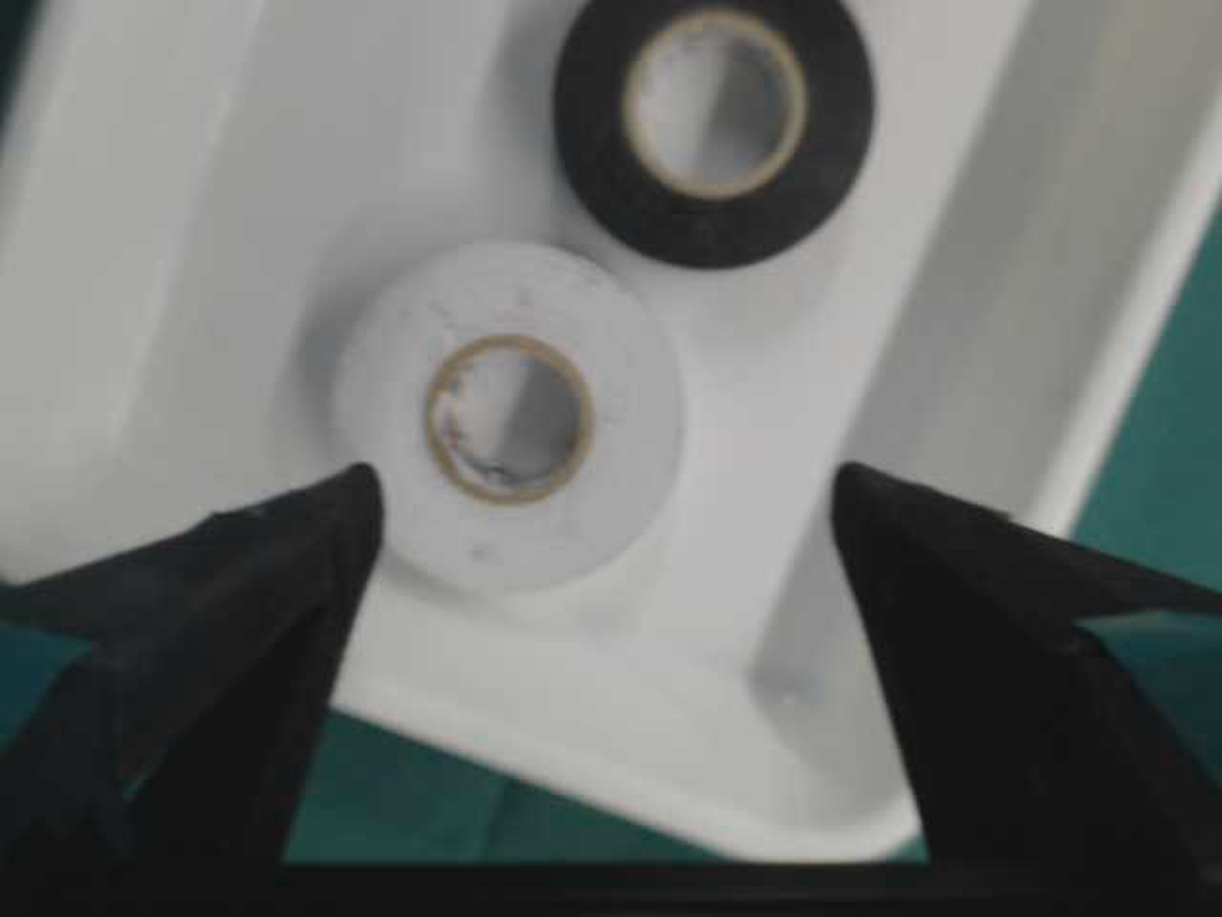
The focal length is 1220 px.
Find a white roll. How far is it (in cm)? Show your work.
Position in the image: (510, 392)
Opposite edges: (448, 255), (584, 574)
Span in pixels = √((584 − 448)² + (574 − 255)²) = 347 px
Real span ≈ 7.6 cm
Depth = focal length × real span / span in pixels = 1220 × 7.6 / 347 = 26.7 cm
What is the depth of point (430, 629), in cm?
27.6
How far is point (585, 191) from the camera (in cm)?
25.5
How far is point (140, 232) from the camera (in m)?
0.267
